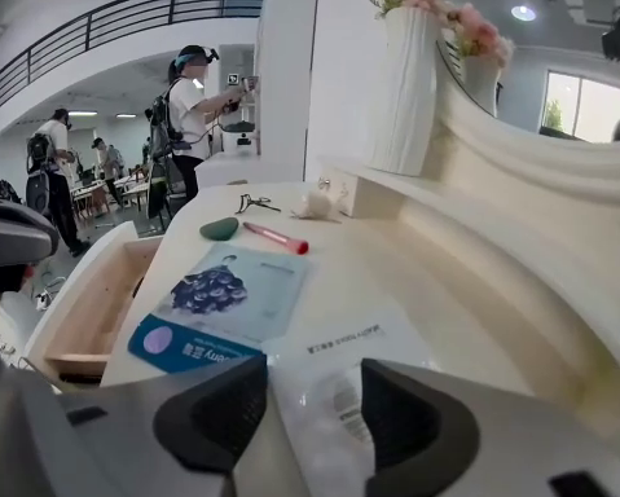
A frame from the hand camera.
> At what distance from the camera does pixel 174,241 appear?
24.8 centimeters
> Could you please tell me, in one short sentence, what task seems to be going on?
A gripper seems to be picking up or placing a white packet on a cream dressing table.
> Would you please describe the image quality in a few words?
Wide-angle distortion, slightly soft focus.
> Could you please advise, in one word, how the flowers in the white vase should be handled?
Gently
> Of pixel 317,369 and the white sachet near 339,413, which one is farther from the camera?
pixel 317,369
